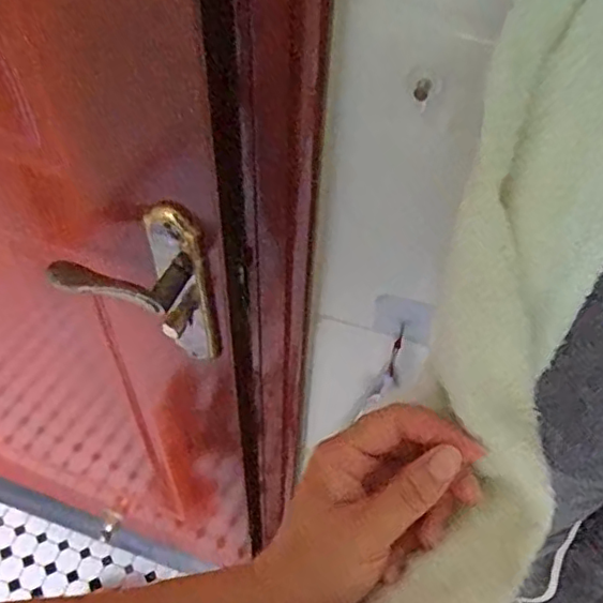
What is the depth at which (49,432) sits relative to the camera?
1551 millimetres

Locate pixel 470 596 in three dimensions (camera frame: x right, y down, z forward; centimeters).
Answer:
(7.3, 12.7, 26.8)

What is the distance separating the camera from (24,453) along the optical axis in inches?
58.89

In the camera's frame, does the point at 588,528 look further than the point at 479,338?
Yes

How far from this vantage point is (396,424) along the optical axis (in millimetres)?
292

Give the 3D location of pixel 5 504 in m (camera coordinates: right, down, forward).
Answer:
(-0.649, 0.451, 1.434)

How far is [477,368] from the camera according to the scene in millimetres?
273

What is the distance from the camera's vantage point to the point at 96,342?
1.663 metres

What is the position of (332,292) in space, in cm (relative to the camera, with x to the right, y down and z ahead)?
(2.8, -0.7, 57.1)

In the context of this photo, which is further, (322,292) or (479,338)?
(322,292)

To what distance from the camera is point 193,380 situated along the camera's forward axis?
4.993 feet

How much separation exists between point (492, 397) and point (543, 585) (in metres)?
0.460

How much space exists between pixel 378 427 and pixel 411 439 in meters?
0.016

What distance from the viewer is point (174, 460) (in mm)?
1517

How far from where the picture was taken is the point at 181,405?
1.521 metres

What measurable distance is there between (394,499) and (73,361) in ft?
4.996

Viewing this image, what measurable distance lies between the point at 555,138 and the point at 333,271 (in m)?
0.305

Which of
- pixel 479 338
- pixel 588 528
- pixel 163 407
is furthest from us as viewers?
pixel 163 407

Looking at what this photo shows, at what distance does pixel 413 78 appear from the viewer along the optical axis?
0.393 meters

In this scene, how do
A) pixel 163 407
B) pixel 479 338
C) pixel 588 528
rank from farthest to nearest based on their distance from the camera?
1. pixel 163 407
2. pixel 588 528
3. pixel 479 338

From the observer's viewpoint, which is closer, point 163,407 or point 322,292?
point 322,292

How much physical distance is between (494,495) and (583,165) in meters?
0.153
